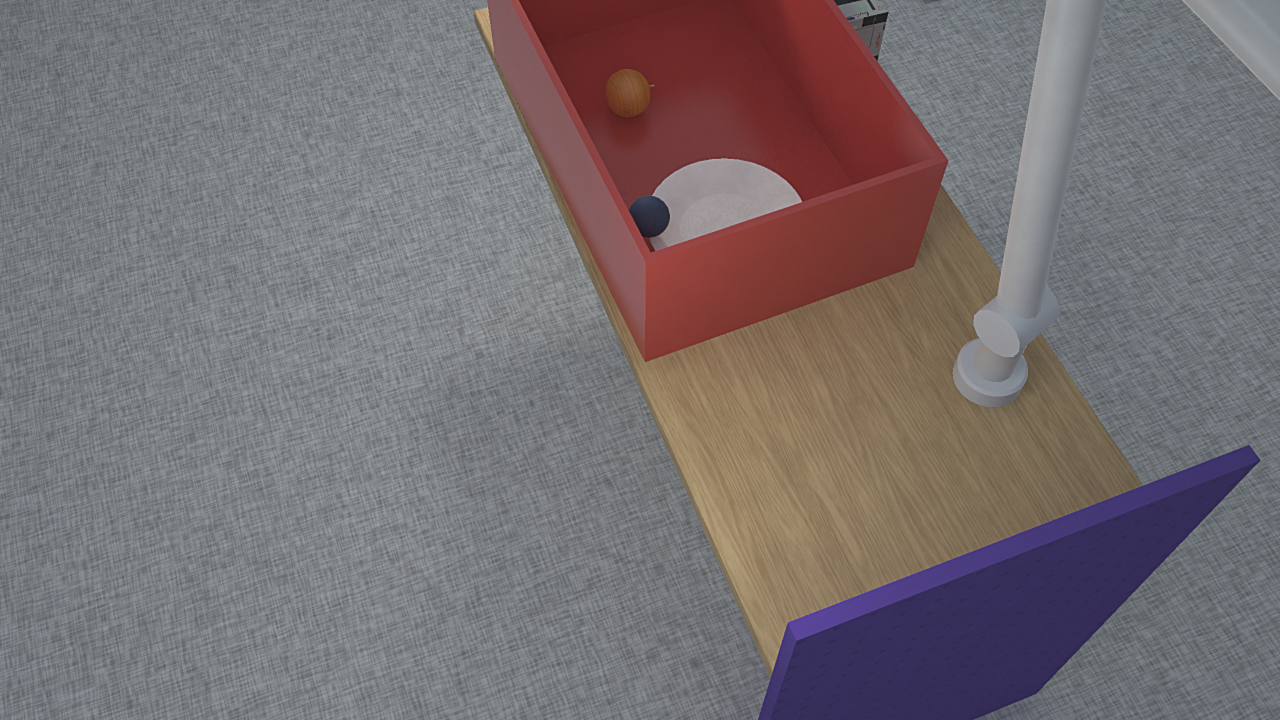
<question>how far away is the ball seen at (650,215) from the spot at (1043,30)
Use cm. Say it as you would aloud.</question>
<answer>Sixty-one centimetres.</answer>
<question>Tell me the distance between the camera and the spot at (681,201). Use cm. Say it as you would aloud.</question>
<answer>One hundred seventy-one centimetres.</answer>
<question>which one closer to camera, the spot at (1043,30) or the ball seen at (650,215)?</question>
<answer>The spot at (1043,30).</answer>
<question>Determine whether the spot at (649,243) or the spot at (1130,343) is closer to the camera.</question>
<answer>The spot at (649,243).</answer>
